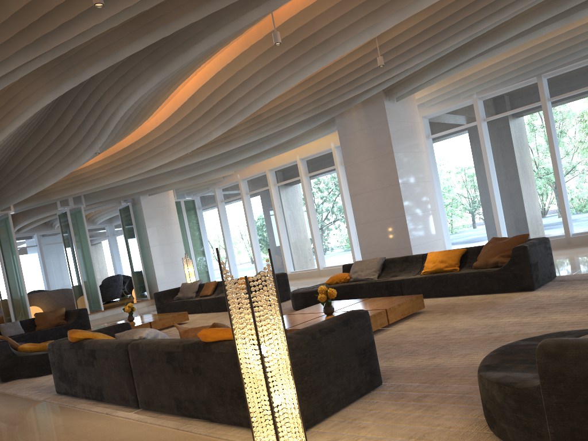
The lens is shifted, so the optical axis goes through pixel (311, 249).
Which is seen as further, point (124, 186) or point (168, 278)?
point (168, 278)

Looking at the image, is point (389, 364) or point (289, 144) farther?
point (289, 144)

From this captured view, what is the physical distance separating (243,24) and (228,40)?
1214mm

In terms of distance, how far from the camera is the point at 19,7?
185 inches

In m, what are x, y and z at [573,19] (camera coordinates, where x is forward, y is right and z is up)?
(7.29, 3.76, 3.30)

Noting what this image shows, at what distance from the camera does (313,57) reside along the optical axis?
23.2ft

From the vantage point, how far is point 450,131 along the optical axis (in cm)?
1179

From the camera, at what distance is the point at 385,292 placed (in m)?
7.67

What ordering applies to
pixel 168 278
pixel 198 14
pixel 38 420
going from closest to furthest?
pixel 38 420 → pixel 198 14 → pixel 168 278

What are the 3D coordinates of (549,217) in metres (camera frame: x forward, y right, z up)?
(10.68, 5.00, 0.68)

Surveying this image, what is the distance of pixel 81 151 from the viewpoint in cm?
971

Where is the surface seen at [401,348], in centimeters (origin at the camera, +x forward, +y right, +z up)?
(464, 82, -90)

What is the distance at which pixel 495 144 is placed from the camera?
441 inches

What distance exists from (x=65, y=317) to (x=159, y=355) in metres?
8.85

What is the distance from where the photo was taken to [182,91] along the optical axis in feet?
29.2

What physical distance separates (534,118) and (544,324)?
7.41 metres

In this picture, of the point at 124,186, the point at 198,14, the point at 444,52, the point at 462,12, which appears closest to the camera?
the point at 198,14

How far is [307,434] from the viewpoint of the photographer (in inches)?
119

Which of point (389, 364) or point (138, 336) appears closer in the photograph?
point (389, 364)

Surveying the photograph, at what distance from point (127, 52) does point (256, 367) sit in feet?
15.1

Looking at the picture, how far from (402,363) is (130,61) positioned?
5.12 m

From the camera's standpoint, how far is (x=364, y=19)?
6301 mm

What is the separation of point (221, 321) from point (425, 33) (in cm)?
567
